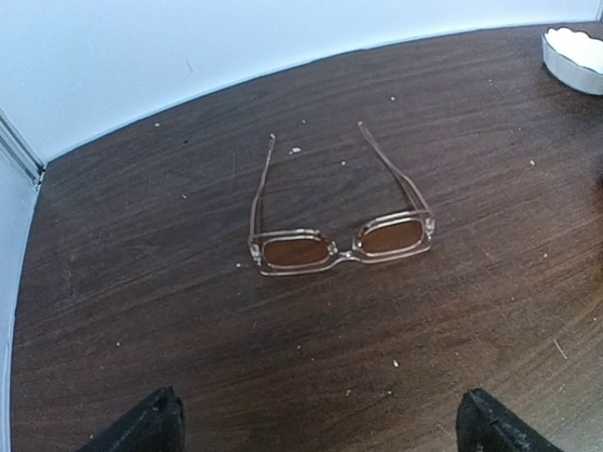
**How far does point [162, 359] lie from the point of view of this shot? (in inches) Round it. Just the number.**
11

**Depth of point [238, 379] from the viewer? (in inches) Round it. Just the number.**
10

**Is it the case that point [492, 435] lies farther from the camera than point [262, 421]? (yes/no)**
no

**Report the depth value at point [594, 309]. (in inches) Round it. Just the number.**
9

